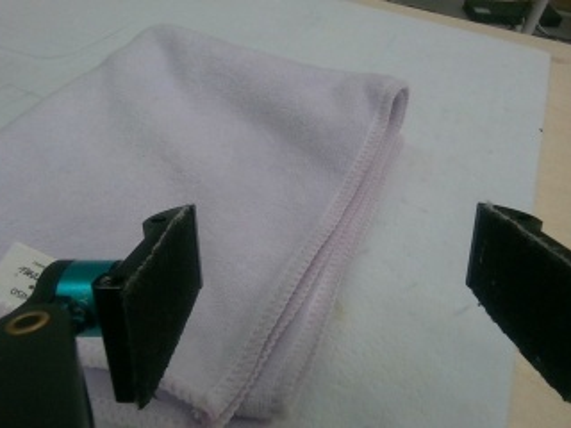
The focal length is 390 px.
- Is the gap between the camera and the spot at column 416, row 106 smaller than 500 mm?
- Yep
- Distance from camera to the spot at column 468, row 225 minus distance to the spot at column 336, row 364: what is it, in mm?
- Approx. 47 mm
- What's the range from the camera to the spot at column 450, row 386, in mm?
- Approx. 144 mm
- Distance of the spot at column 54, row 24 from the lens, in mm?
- Approx. 327 mm
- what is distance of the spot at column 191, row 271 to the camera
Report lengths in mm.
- Approx. 102 mm
